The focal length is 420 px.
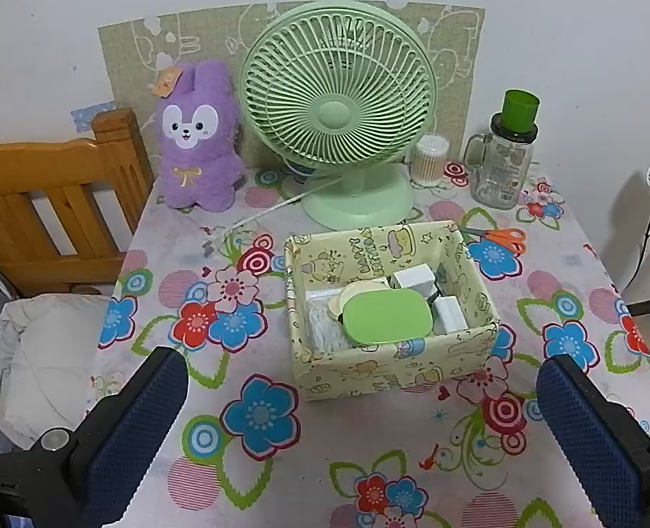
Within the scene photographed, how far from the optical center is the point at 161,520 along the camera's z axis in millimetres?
341

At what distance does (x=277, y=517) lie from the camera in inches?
13.78

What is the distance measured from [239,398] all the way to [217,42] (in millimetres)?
491

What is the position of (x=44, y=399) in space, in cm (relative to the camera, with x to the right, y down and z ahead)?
(-40.4, 20.1, 48.5)

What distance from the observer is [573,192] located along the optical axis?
31.66 inches

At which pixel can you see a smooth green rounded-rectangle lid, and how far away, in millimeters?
(387, 315), 433 millimeters

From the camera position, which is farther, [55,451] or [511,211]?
[511,211]

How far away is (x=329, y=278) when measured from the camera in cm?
50.3

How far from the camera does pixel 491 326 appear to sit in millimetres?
373

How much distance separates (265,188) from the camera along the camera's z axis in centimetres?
67.8

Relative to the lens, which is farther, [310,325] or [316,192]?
[316,192]

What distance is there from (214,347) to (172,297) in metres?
0.102

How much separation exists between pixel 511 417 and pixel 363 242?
0.258 meters

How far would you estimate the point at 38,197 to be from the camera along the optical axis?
713mm

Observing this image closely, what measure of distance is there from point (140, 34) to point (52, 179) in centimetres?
32.7

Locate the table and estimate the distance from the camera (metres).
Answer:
[285, 526], 0.344 metres

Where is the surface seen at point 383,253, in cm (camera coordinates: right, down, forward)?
(6.8, -1.2, 48.7)

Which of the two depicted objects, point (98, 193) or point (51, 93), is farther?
point (98, 193)

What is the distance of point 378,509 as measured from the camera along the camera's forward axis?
1.157 feet
